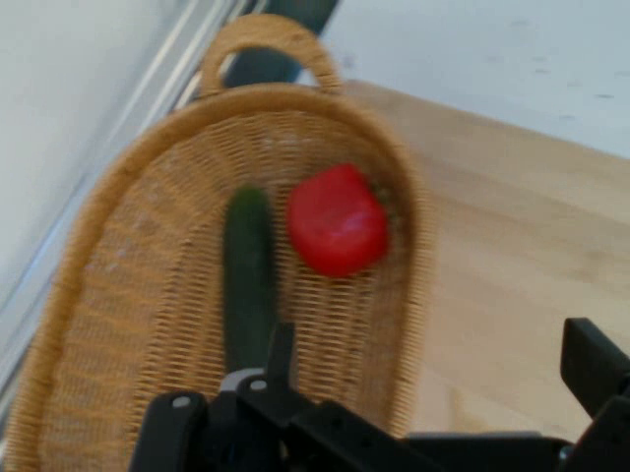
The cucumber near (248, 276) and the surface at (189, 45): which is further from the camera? The surface at (189, 45).
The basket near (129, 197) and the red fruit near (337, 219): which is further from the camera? The basket.
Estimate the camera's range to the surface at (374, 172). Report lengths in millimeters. Roughly 414 millimeters.
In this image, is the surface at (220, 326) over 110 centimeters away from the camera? No.
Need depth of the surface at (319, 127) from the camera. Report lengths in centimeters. Roughly 43.8 centimeters.
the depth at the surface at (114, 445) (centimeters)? Roughly 42.3 centimeters.
